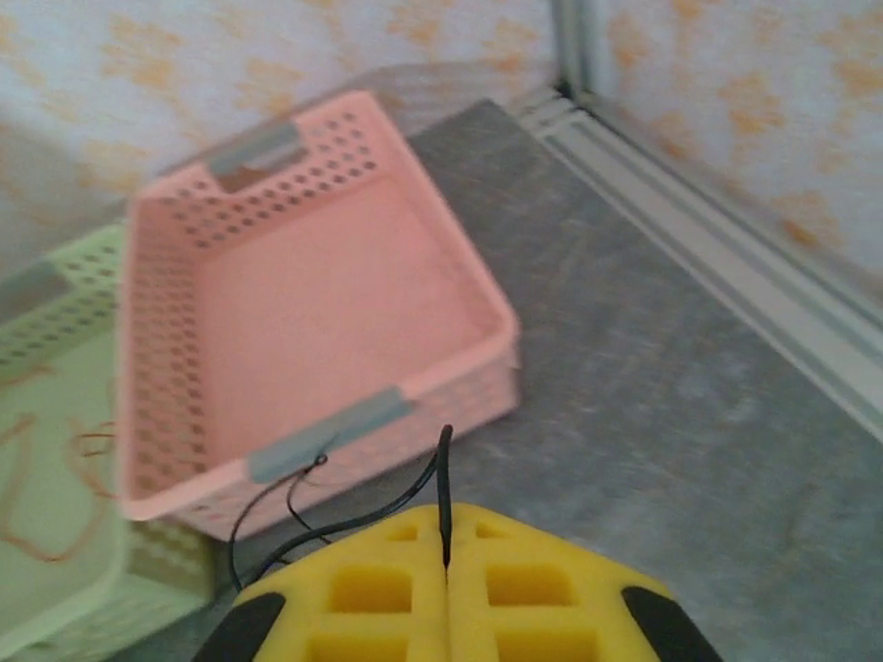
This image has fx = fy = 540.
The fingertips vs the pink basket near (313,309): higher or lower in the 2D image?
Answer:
lower
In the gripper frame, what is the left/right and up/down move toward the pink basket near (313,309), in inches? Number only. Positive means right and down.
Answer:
(-4.0, 3.8)
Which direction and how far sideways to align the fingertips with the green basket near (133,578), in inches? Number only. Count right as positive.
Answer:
-5.6
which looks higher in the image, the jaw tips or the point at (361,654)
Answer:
the jaw tips
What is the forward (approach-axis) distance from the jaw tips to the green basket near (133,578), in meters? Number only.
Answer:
0.100
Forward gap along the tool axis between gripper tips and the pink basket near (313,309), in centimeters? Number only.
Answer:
30.7
